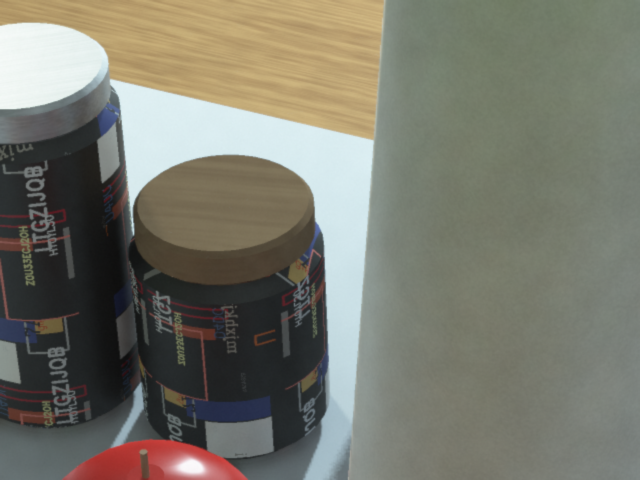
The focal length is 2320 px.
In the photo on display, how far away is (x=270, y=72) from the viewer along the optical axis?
2.58 meters

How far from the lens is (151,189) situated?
85.1 centimetres

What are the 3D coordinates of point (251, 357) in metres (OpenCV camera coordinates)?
(-0.025, 0.043, 0.840)

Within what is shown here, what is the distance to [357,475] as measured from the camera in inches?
21.20

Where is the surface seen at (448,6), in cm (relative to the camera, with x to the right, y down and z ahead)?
(2.5, -4.5, 45.1)

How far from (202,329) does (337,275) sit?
0.15m

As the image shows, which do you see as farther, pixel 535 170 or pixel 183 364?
pixel 183 364

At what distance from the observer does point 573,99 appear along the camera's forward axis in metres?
0.45

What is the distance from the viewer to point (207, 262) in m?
0.82

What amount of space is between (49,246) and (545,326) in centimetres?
38.6

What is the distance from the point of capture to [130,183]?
40.58 inches

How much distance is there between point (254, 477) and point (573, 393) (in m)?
0.39

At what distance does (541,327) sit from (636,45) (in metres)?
0.07

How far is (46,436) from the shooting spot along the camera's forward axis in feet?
2.92

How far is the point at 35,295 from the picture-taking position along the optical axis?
849 millimetres

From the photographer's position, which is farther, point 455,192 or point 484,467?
point 484,467

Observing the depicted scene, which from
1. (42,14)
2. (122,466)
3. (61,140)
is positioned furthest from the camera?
(42,14)
